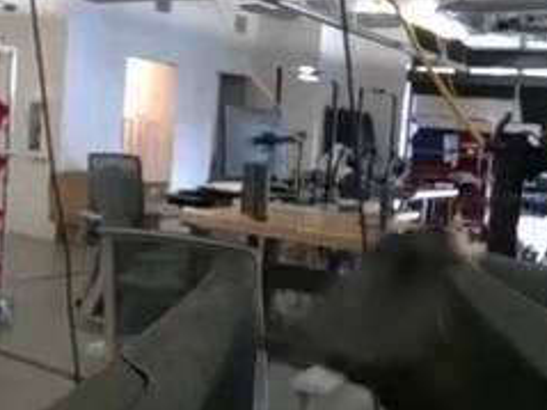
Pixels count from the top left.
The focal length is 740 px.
- real distance the surface at (143, 83) to the surface at (255, 147): 131 cm
- the surface at (143, 83) distance from lens: 506 cm
- the surface at (106, 60) or the surface at (520, 330) in front: The surface at (520, 330)
- depth reading for the surface at (191, 115): 506 cm
- measured depth of the surface at (255, 147): 414 cm
- depth to the surface at (262, 49): 503 cm
